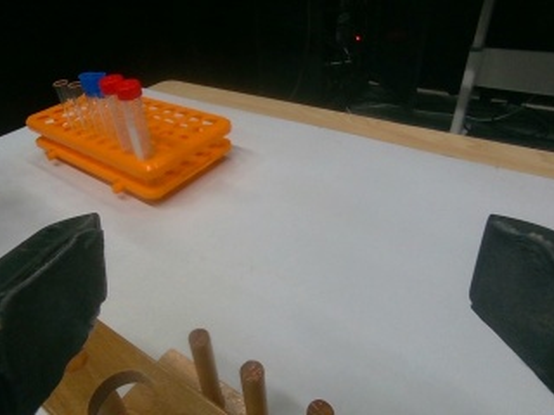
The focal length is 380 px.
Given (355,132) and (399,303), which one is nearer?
(399,303)

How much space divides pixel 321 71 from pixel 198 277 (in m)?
1.560

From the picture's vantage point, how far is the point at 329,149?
43.8 centimetres

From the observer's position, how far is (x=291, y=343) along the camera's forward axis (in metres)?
0.240

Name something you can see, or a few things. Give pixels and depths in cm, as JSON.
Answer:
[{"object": "rack", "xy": [168, 144], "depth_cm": 37.6}]

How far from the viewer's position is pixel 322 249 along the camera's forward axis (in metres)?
0.307

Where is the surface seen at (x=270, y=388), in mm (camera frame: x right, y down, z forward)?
(-4, 104, 217)

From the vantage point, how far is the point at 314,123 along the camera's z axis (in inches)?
21.22

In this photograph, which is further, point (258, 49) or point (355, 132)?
point (258, 49)

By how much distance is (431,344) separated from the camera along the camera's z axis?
237 millimetres

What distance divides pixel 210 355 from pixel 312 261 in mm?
145

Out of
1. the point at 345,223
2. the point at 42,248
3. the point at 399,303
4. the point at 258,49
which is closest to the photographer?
the point at 42,248

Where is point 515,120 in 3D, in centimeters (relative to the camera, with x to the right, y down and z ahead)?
(110.0, -40.6, 182.2)

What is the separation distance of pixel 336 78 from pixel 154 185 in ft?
5.557

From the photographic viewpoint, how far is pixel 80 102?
39.0cm

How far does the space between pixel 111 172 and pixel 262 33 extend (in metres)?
1.360

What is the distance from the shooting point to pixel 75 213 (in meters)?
0.358

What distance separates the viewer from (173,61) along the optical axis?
5.248ft
